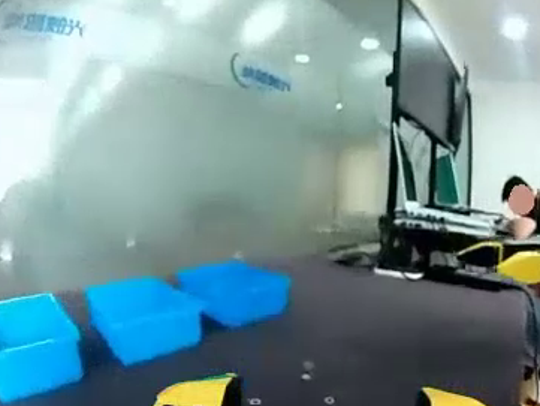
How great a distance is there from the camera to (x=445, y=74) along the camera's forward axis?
979 mm

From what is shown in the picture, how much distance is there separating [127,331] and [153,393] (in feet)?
0.241

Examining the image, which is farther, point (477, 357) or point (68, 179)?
point (68, 179)

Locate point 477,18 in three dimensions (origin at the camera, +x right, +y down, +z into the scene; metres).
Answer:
(1.510, -1.547, 1.807)

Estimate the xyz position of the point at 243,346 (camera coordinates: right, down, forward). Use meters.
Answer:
(-0.037, 0.169, 0.352)

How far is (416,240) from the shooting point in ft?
2.541

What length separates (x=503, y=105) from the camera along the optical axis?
9.267 ft

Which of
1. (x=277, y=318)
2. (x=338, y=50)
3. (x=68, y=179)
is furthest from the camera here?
(x=338, y=50)

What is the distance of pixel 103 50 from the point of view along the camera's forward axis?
55.2 cm

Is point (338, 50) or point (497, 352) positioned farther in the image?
point (338, 50)

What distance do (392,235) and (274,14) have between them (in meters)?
0.768

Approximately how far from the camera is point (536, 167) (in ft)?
8.577

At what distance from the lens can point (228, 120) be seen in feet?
2.673

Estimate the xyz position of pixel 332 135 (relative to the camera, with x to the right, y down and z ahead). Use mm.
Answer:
(227, -255, 1160)

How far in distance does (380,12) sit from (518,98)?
254.7cm

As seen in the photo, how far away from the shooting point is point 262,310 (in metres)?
0.439

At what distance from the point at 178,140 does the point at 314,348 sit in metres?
0.553

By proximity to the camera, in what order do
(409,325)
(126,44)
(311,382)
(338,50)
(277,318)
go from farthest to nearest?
(338,50) > (126,44) > (277,318) > (409,325) > (311,382)

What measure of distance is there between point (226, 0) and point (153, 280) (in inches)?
29.18

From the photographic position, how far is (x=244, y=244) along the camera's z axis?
2.888 feet

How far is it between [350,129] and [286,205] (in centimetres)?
48.5

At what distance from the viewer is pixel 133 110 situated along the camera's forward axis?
62.6cm

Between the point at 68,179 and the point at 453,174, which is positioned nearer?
the point at 68,179
